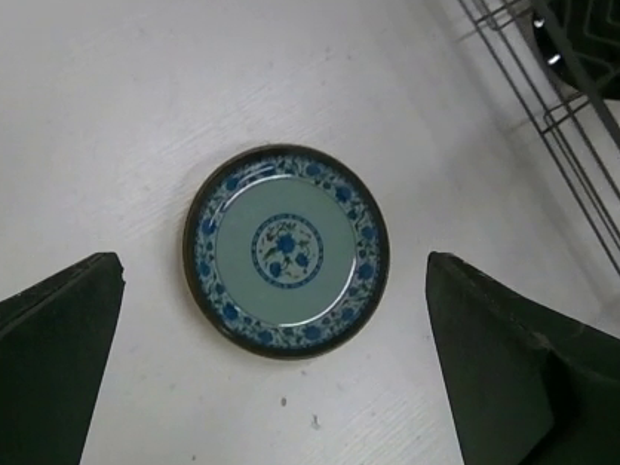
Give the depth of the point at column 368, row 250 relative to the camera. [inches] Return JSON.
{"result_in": 17.0}
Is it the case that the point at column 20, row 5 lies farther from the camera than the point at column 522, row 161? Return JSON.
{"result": false}
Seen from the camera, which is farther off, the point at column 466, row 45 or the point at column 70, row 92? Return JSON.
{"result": "point at column 466, row 45"}
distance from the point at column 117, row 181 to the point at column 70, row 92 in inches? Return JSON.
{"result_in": 2.8}
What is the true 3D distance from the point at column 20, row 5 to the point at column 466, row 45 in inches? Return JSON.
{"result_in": 14.2}
